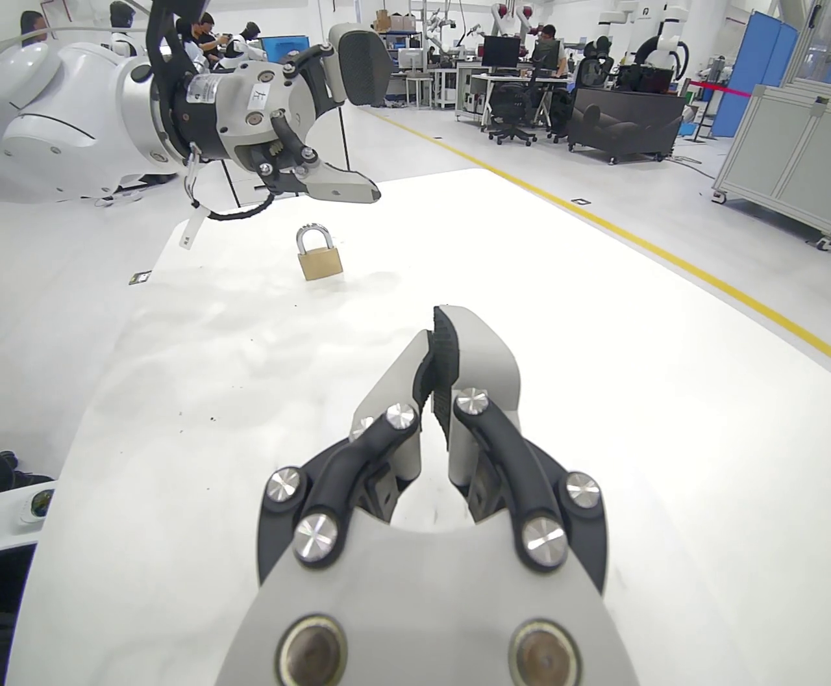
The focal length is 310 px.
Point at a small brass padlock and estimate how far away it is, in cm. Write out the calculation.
Pixel: (319, 263)
Edge pixels: (298, 256), (333, 246)
Span in the image = √((333 - 298)² + (256 - 246)²) = 36 px
Real span ≈ 4.2 cm
Distance = focal length × real span / span in the image = 310 × 4.2 / 36 = 36.2 cm
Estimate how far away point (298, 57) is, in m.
0.213
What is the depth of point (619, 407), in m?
0.217
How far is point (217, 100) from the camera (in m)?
0.200
